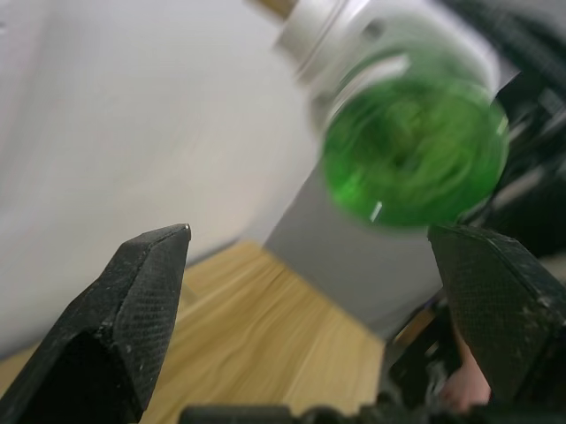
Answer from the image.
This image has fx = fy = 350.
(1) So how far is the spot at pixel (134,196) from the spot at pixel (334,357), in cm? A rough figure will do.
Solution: About 31cm.
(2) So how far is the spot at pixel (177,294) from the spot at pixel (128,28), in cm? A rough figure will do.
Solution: About 16cm.
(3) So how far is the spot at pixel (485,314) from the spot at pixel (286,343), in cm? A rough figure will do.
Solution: About 36cm.
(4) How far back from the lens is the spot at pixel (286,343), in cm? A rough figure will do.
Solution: About 41cm.
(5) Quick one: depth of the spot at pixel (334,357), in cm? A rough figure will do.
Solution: About 43cm.
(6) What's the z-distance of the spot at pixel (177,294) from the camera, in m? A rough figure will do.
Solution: About 0.09m.
